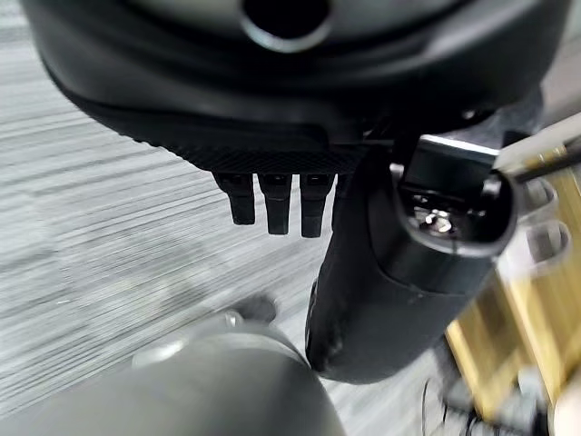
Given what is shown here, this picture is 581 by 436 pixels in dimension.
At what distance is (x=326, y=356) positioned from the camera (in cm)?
8.9

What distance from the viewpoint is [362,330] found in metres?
0.08

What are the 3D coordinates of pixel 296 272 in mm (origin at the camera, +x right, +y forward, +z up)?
(-19, 681, -111)

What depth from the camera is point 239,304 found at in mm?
607

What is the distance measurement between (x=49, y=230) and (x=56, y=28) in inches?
23.61

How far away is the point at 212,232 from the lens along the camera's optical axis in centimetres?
60.7

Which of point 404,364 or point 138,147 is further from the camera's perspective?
point 138,147

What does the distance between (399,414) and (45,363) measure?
829 millimetres

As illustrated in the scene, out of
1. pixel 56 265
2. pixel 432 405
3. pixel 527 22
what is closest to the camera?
pixel 527 22

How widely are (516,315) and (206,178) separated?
749mm

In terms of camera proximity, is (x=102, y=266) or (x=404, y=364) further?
(x=102, y=266)

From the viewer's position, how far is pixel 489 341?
2.628ft

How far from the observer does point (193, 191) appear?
0.60 meters

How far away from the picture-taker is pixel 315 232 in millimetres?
189

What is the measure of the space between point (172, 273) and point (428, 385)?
802 mm

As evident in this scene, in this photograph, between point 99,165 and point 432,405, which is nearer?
point 99,165

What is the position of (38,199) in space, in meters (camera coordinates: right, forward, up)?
(-0.468, 0.482, 0.050)

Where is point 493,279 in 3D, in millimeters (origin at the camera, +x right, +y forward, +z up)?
(431, 629, -117)

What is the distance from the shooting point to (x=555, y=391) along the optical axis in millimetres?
590

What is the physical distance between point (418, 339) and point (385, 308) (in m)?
0.01

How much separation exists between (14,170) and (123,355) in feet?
1.24

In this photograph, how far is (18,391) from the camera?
0.43 meters

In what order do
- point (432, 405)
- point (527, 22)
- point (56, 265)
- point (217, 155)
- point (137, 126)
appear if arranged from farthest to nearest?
point (432, 405) → point (56, 265) → point (217, 155) → point (137, 126) → point (527, 22)
